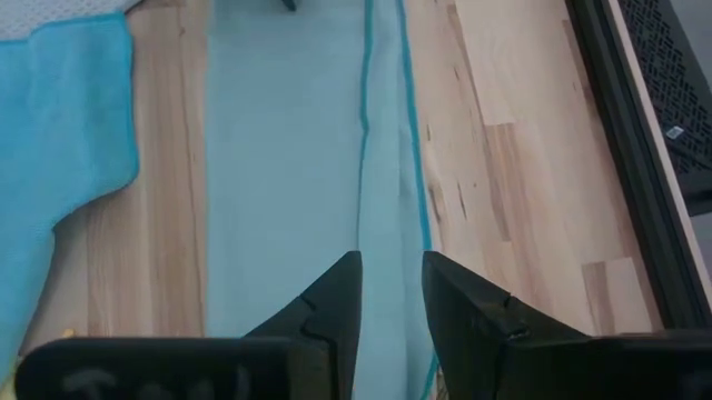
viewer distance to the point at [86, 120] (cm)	25
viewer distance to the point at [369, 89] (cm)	29
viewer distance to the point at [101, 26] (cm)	28
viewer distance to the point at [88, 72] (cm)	27
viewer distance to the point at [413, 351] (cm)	25
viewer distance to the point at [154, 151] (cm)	27
